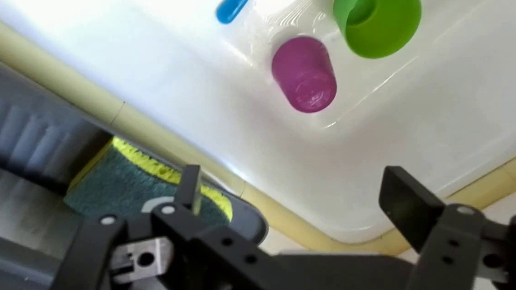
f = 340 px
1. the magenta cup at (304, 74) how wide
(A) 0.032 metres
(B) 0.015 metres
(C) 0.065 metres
C
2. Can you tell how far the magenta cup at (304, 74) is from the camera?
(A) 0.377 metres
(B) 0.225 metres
A
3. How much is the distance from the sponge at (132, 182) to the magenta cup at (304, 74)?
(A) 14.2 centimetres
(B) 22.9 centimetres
B
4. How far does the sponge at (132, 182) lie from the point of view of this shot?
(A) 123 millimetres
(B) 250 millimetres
B
